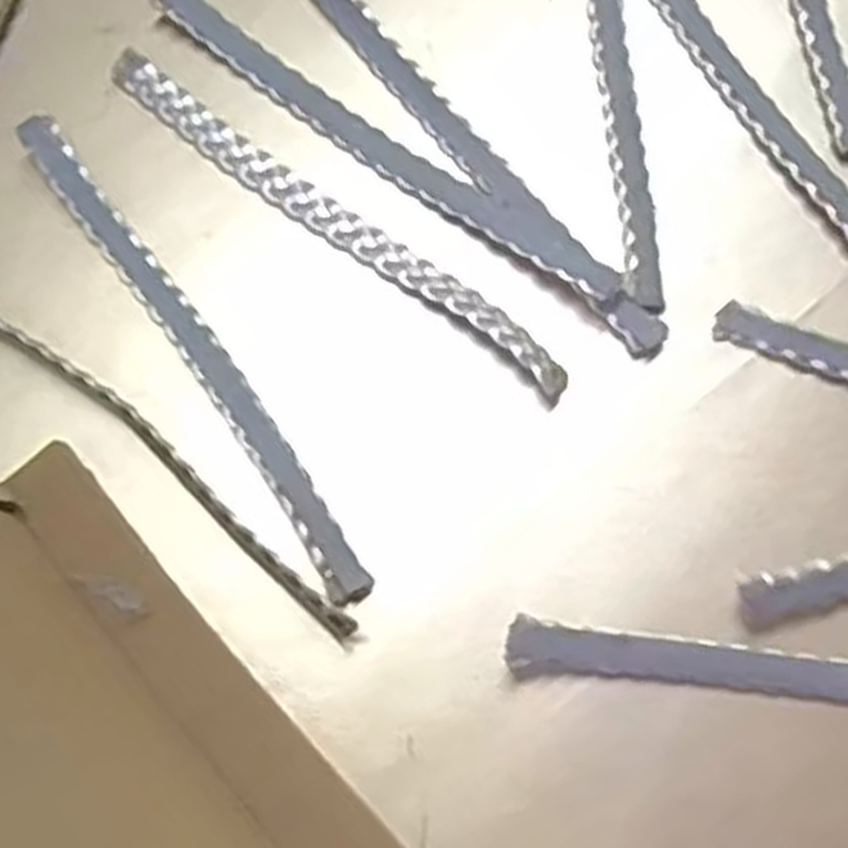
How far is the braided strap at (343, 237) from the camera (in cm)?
36.8
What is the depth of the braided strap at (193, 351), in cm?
35.3
